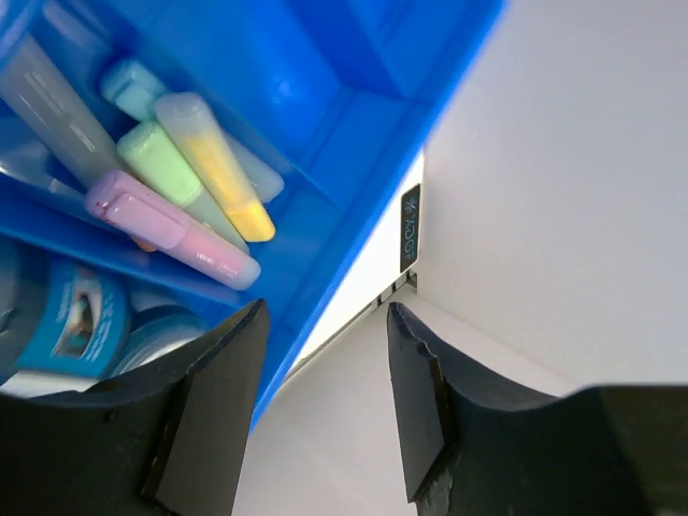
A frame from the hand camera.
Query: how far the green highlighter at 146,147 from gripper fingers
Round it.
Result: 12cm
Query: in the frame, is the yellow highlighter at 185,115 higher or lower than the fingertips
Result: higher
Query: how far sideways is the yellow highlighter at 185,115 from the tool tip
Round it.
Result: 7cm left
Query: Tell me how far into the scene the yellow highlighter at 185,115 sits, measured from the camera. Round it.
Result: 19cm
